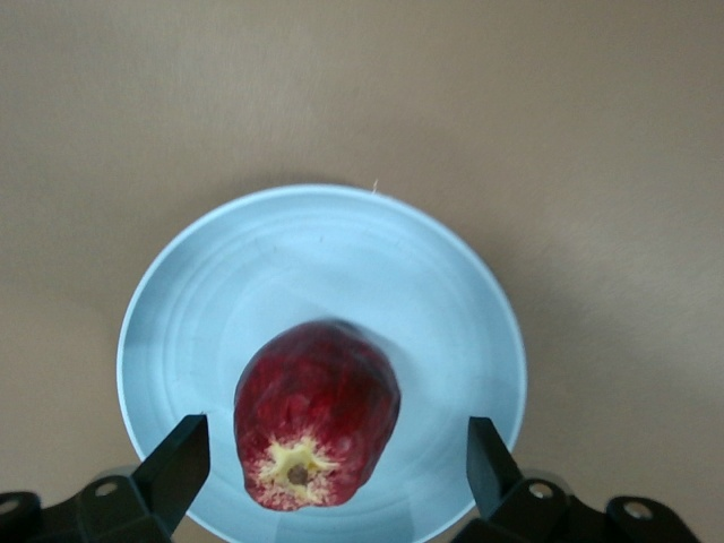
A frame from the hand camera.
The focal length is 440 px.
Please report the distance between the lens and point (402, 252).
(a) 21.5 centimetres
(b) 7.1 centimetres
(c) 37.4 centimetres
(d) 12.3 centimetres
(a)
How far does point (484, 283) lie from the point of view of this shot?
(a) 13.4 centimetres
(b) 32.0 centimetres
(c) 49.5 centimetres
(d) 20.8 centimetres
(d)
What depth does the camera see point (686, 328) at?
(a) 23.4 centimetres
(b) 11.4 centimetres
(a)
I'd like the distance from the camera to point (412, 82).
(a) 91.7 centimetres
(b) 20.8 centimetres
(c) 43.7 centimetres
(b)
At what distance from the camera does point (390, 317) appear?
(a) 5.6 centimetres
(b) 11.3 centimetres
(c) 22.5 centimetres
(c)
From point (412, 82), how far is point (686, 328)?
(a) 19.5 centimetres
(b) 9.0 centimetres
(a)
